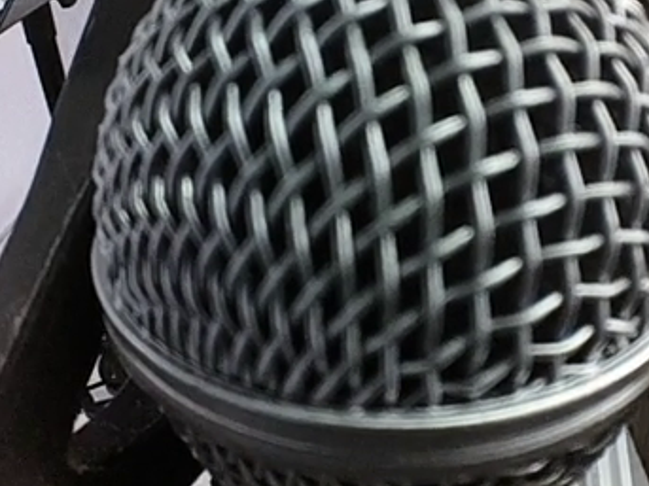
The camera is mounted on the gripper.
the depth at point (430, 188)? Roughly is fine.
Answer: 4 cm.
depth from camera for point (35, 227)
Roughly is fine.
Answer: 7 cm.
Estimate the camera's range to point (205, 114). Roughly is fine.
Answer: 5 cm.
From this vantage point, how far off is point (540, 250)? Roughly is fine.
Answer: 4 cm.
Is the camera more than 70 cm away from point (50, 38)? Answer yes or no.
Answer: No.
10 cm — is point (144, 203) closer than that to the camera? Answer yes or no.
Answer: Yes.
